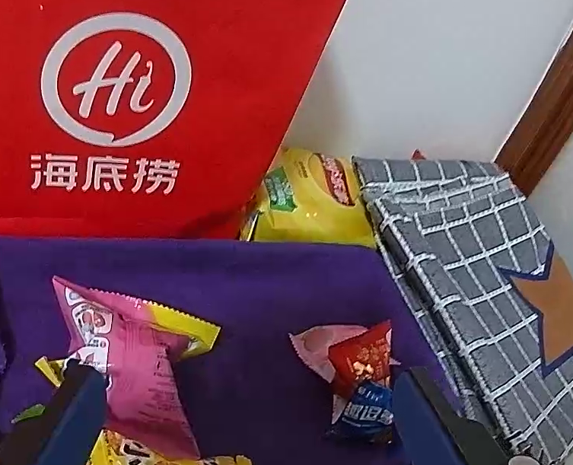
Can you tell how far the spot at (301, 396) is from the camera? Use m.
Approximately 0.314 metres
Straight-line distance, the purple cloth at (258, 299) to the yellow bag at (311, 200)? Use m.
Approximately 0.105 metres
What's the depth of the red paper bag at (122, 56) in this frame? Use m.
Approximately 0.224 metres
Give me the range from the camera to the spot at (403, 236). Use m.
Approximately 0.392 metres
What is the depth value of the yellow bag at (311, 200)? Use m.
Approximately 0.412 metres
What's the spatial distance between the red paper bag at (122, 56) and the spot at (256, 434)? Use m.
Approximately 0.241 metres
How far into the scene is the purple cloth at (258, 299), counting from the camera? Use m.
Approximately 0.359 metres
